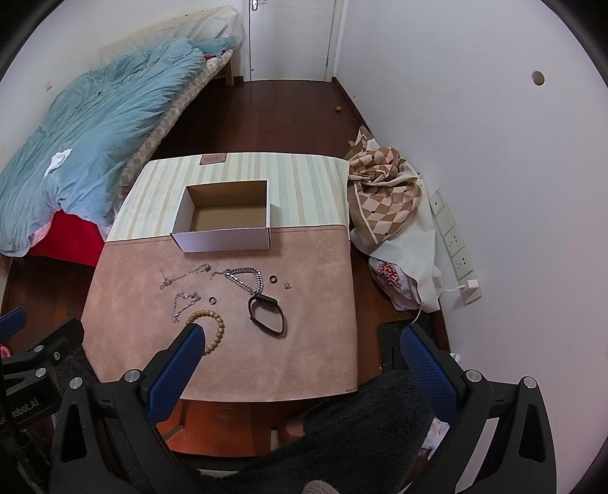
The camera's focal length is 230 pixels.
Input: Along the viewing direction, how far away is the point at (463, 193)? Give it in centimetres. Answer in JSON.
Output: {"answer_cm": 64.5}
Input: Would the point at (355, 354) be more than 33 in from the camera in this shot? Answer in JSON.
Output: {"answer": false}
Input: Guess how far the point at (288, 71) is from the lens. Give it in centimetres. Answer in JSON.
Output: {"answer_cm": 189.3}
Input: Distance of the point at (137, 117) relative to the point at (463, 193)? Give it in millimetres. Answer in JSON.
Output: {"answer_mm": 1150}
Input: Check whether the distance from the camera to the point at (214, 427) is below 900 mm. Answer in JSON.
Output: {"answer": true}
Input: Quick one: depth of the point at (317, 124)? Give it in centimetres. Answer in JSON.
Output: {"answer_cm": 149.7}
